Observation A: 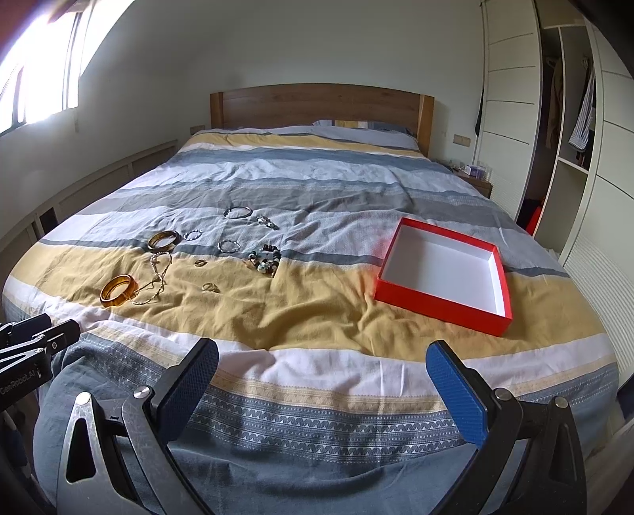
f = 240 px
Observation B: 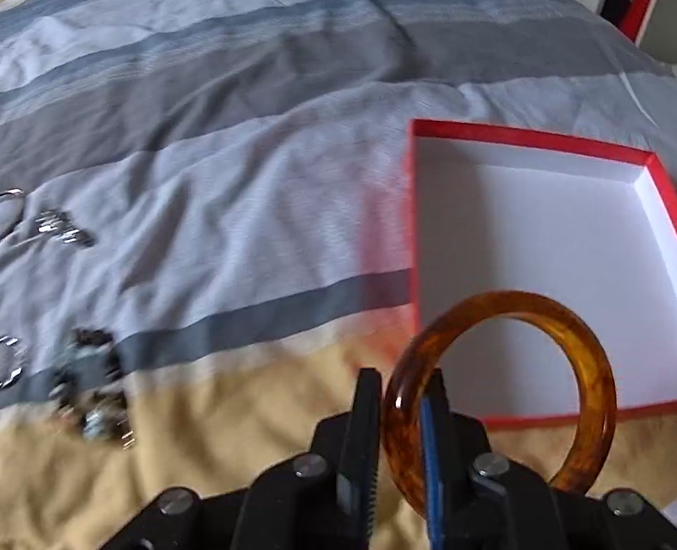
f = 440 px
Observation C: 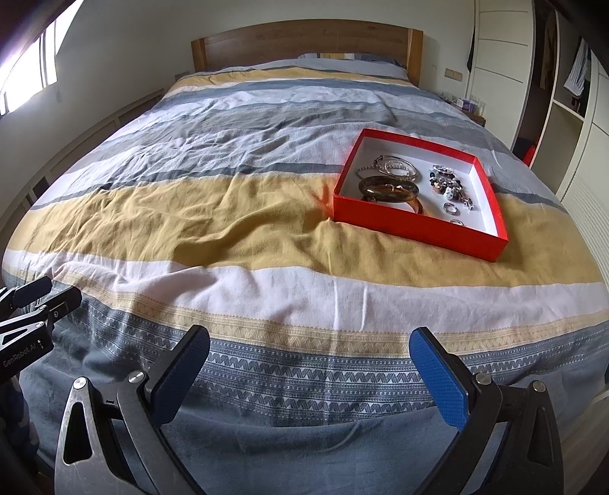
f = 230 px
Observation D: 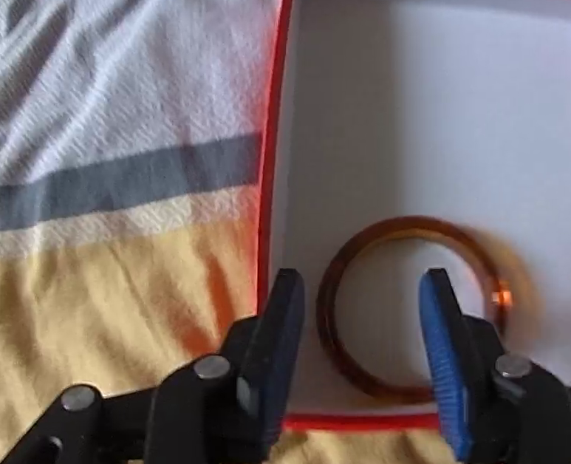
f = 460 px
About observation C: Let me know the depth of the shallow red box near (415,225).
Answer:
~22.0 centimetres
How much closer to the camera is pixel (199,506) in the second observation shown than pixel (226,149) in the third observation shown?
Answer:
32.2 centimetres
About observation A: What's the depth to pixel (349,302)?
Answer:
~32.1 centimetres
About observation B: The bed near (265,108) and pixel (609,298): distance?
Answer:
~31.1 centimetres
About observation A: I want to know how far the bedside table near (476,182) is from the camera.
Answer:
~151.9 centimetres
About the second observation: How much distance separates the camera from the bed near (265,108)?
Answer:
~35.7 centimetres
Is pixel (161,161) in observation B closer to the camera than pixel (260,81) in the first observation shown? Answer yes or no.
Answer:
yes
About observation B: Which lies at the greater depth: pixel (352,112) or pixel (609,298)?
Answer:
pixel (352,112)
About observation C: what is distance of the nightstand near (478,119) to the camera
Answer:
~117.7 centimetres
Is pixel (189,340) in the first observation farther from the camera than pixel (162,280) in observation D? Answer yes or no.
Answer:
yes
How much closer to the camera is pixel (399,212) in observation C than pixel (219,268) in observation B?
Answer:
5.2 centimetres
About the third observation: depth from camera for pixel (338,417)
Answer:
~14.0 centimetres
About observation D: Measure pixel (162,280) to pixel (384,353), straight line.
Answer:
~9.1 centimetres
